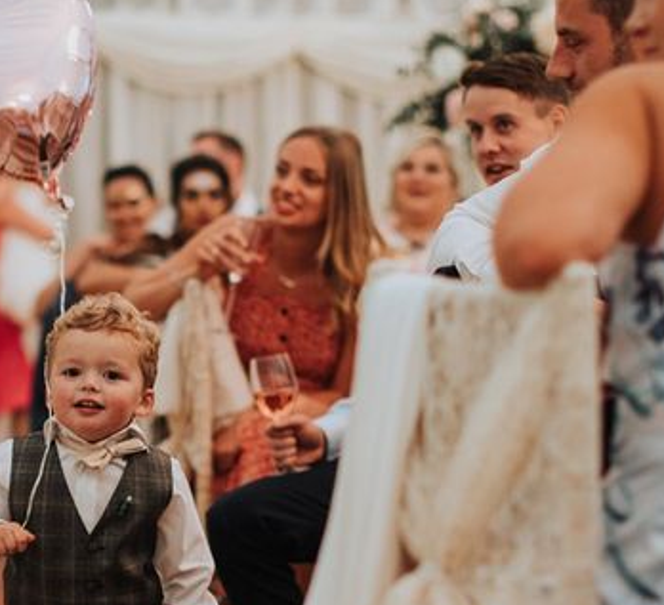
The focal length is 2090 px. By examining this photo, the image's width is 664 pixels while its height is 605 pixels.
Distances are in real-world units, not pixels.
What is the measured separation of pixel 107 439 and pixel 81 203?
6.47 metres

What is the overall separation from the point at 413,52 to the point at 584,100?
25.4 ft

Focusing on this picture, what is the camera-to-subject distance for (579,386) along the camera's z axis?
1.91 meters

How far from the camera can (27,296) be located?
908 centimetres

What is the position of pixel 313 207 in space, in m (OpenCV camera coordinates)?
(-0.04, -0.22, 4.80)

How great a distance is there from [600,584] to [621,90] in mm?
465

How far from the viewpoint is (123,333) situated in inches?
127

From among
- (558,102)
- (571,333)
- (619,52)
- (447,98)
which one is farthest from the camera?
(447,98)

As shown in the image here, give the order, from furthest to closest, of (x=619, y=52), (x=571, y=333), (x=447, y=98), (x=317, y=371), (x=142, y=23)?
(x=142, y=23), (x=447, y=98), (x=317, y=371), (x=619, y=52), (x=571, y=333)

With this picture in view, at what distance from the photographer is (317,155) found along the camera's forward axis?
4.82 m

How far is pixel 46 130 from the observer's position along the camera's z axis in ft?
11.1

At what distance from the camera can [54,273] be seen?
29.4 ft

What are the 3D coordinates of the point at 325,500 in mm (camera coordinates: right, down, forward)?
(-13, 386, 4048)

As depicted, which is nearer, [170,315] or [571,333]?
[571,333]

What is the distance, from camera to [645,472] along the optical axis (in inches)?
77.6

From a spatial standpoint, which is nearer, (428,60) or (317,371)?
(317,371)

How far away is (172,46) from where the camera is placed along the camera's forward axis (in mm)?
9593

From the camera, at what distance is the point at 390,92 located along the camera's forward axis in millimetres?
9693

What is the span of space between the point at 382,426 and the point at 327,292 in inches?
106

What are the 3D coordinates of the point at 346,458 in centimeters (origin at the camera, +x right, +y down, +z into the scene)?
(1, 16, 215)

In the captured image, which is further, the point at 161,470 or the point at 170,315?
the point at 170,315

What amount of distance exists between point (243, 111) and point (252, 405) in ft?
16.8

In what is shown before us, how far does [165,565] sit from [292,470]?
87 cm
